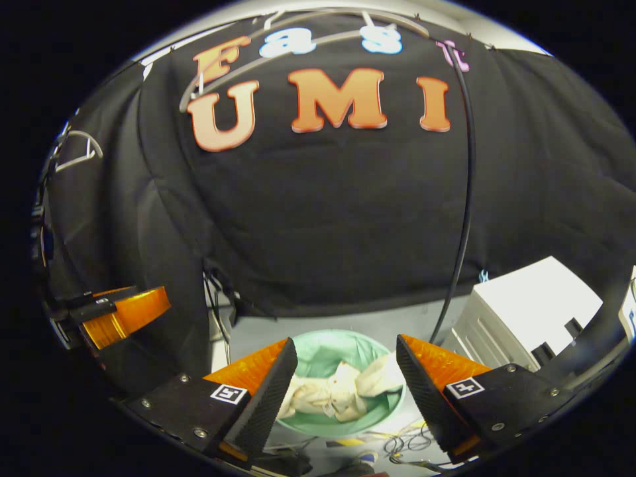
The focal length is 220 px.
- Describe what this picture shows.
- A fisheye view past two black and orange gripper fingers shows a round green container with pale cloth in it, a white box-like object to the right, and a dark curtain with colourful letters on it behind.
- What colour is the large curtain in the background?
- Black
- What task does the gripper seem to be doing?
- Handling cloth in a round basket
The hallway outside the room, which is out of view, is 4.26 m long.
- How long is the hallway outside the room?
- 4.26 m
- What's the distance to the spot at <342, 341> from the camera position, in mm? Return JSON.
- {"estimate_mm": 608}
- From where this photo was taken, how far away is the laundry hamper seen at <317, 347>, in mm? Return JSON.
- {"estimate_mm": 606}
